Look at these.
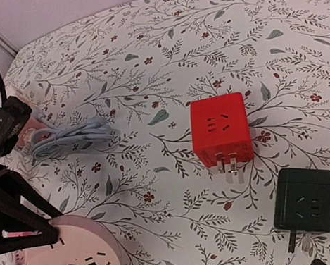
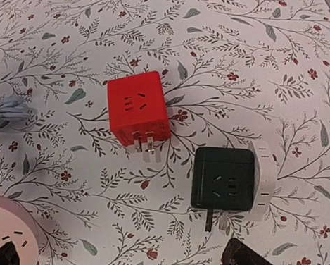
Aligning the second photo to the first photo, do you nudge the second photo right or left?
right
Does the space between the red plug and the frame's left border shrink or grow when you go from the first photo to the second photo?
shrink
